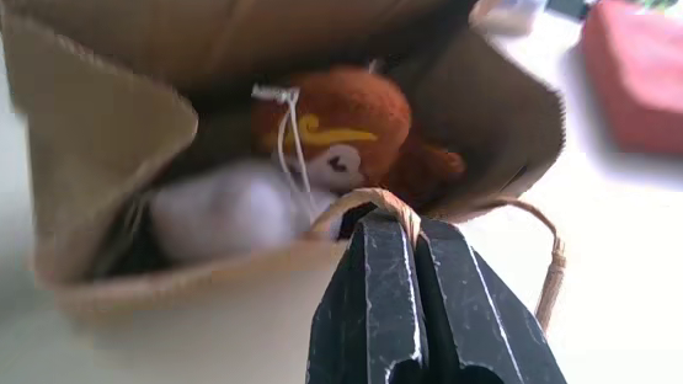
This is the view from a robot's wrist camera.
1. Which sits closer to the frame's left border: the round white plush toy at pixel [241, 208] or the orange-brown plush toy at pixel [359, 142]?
The round white plush toy
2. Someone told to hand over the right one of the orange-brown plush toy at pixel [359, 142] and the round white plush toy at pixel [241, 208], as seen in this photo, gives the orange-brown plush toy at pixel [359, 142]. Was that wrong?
No
